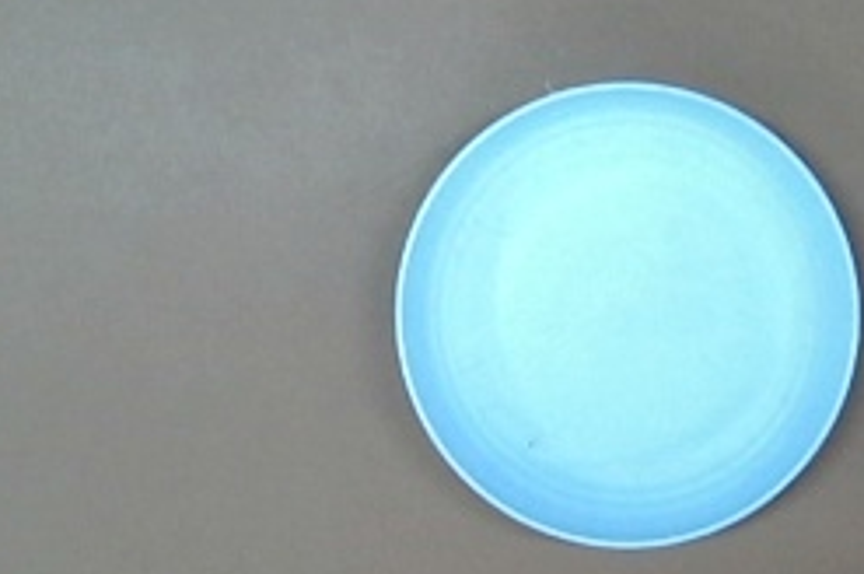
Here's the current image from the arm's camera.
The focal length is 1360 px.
More than 10 cm wide: is that true of the blue plate?
(a) No
(b) Yes
b
Find the depth of the blue plate.
(a) 59.7 cm
(b) 109.0 cm
a
